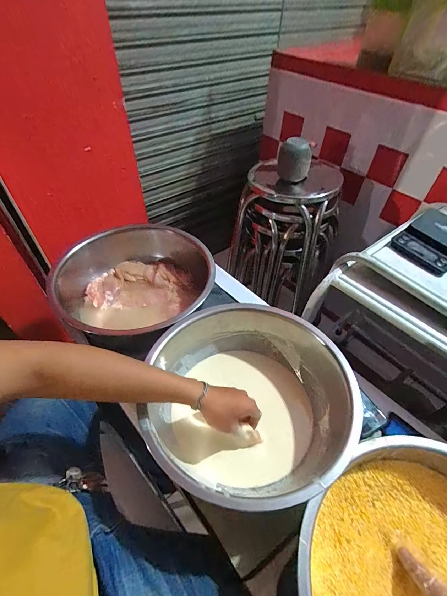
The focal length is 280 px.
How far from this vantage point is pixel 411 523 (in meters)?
0.387

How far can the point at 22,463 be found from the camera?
440mm

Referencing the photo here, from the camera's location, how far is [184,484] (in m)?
0.358

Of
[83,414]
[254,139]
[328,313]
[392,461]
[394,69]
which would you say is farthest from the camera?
[254,139]

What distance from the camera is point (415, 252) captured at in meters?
0.630

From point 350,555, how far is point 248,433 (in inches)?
8.46

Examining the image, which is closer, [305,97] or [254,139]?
[305,97]

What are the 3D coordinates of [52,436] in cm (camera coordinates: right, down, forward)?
(-31.3, 25.7, 49.0)

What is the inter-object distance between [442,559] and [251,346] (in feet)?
1.474

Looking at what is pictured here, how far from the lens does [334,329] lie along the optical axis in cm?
124.8

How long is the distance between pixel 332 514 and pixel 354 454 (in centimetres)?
9.9

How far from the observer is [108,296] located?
28.23 inches

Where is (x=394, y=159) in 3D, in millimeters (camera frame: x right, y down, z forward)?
(522, -410, 924)

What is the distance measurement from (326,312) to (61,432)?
107.1 cm

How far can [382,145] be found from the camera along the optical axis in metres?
0.929

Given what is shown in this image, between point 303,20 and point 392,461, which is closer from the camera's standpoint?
point 392,461

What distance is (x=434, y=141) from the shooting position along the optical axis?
0.836m

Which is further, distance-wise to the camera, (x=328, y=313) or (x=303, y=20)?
(x=303, y=20)

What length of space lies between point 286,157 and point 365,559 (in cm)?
94.8

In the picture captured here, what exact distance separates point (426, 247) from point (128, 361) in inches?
25.96

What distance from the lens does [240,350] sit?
652 millimetres

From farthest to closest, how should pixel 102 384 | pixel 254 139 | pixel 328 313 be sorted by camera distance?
pixel 254 139, pixel 328 313, pixel 102 384

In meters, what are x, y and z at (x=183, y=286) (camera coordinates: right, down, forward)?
(-0.109, -0.023, 0.769)
